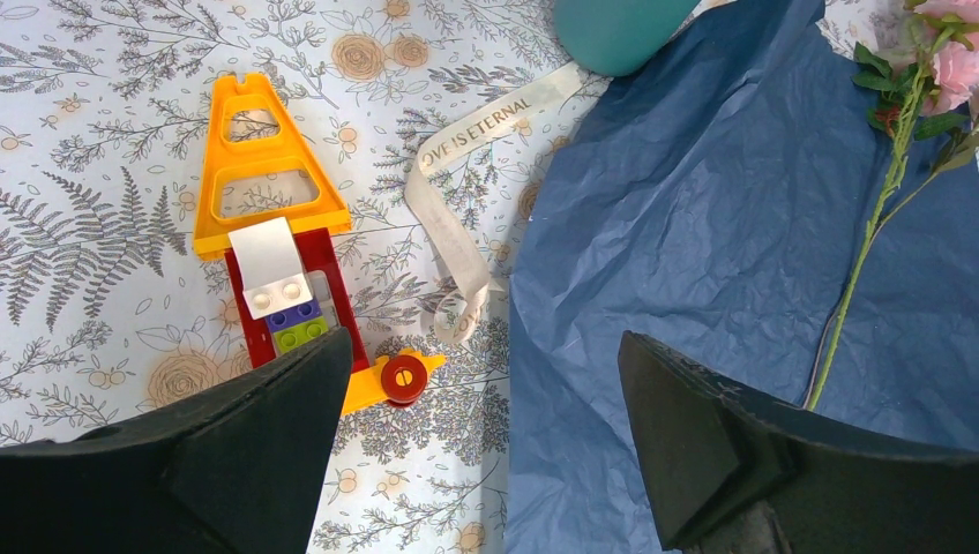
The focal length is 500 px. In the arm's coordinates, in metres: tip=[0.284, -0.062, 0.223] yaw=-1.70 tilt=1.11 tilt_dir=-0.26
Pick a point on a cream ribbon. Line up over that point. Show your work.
Cream ribbon: at (552, 89)
Going straight down, the gripper lands at: (422, 368)
Gap right in the image: about 0.106 m
Gap up in the image: about 0.234 m
Image right, in the arm's axes = (cos(yaw), sin(yaw)) = (cos(-1.70), sin(-1.70)) = (-0.129, -0.992)
Image up, in the arm's axes = (-sin(yaw), cos(yaw)) = (0.992, -0.129)
Move = gap right * image right + gap up * image up = 0.106 * (-0.129, -0.992) + 0.234 * (0.992, -0.129) = (0.218, -0.135) m
New position = tip + move = (0.284, -0.062) + (0.218, -0.135) = (0.502, -0.197) m
Length of the move = sqrt(0.218^2 + (-0.135)^2) = 0.256 m
Lined up before the move (within 0.02 m)? 0.256 >= 0.02, so no
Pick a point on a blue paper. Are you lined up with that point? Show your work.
Blue paper: at (711, 185)
Going straight down, the gripper lands at: (422, 368)
Gap right in the image: about 0.235 m
Gap up in the image: about 0.153 m
Image right, in the arm's axes = (cos(yaw), sin(yaw)) = (cos(-1.70), sin(-1.70)) = (-0.129, -0.992)
Image up, in the arm's axes = (-sin(yaw), cos(yaw)) = (0.992, -0.129)
Move = gap right * image right + gap up * image up = 0.235 * (-0.129, -0.992) + 0.153 * (0.992, -0.129) = (0.121, -0.253) m
New position = tip + move = (0.284, -0.062) + (0.121, -0.253) = (0.405, -0.315) m
Length of the move = sqrt(0.121^2 + (-0.253)^2) = 0.280 m
Lined up (within 0.02 m)? 0.280 >= 0.02, so no
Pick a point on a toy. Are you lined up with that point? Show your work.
Toy: at (274, 242)
Going straight down, the gripper lands at: (422, 368)
Gap right in the image: about -0.088 m
Gap up in the image: about 0.068 m
Image right, in the arm's axes = (cos(yaw), sin(yaw)) = (cos(-1.70), sin(-1.70)) = (-0.129, -0.992)
Image up, in the arm's axes = (-sin(yaw), cos(yaw)) = (0.992, -0.129)
Move = gap right * image right + gap up * image up = -0.088 * (-0.129, -0.992) + 0.068 * (0.992, -0.129) = (0.079, 0.079) m
New position = tip + move = (0.284, -0.062) + (0.079, 0.079) = (0.363, 0.017) m
Length of the move = sqrt(0.079^2 + 0.079^2) = 0.112 m
Lined up (within 0.02 m)? 0.112 >= 0.02, so no
